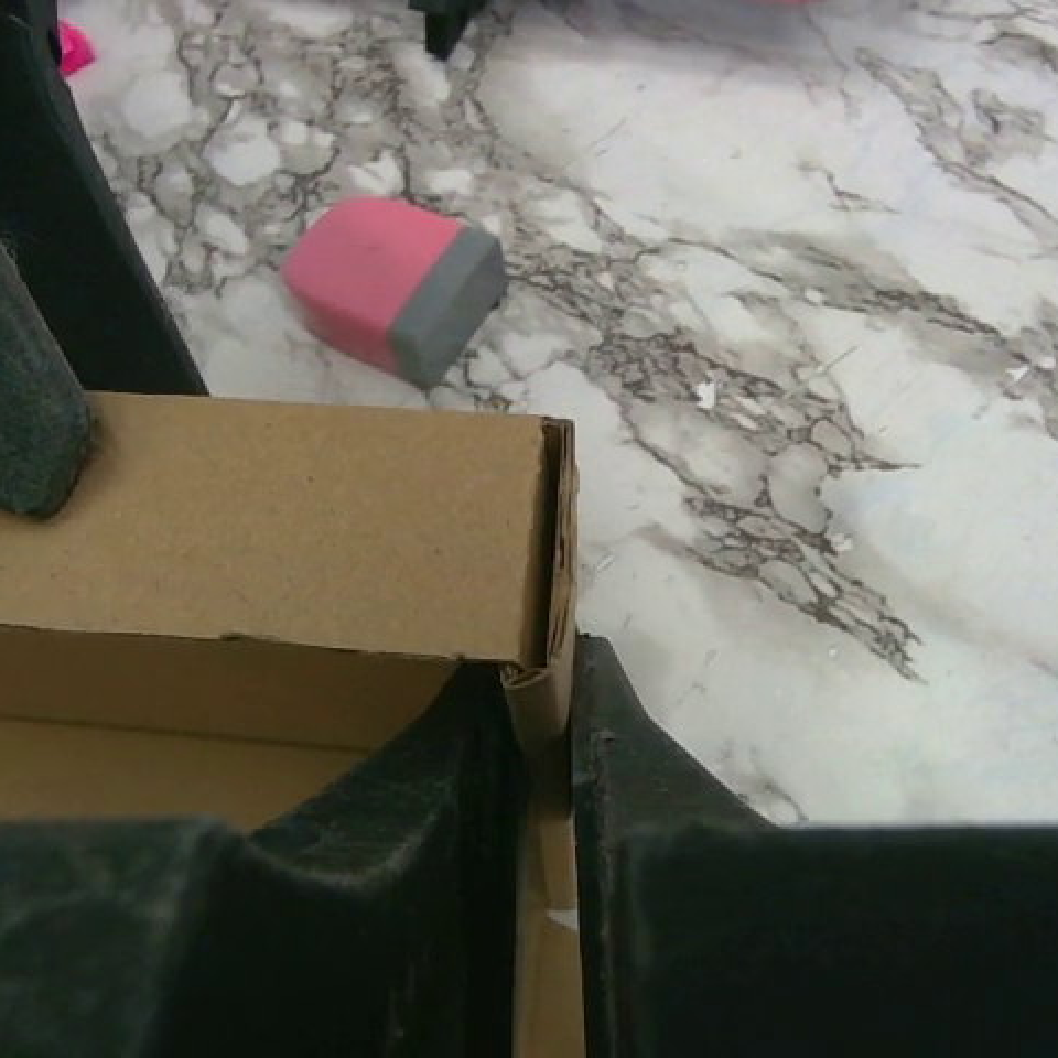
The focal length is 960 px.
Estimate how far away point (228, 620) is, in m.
0.093
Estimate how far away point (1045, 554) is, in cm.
23.7
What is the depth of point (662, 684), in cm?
22.5
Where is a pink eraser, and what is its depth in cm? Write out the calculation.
Pixel: (395, 274)
Endpoints: (300, 241), (481, 321)
Size in the image = √((481 - 300)² + (321 - 241)²) = 198 px
Physical size ≈ 5.5 cm
Distance = focal length × physical size / size in the image = 960 × 5.5 / 198 = 26.7 cm
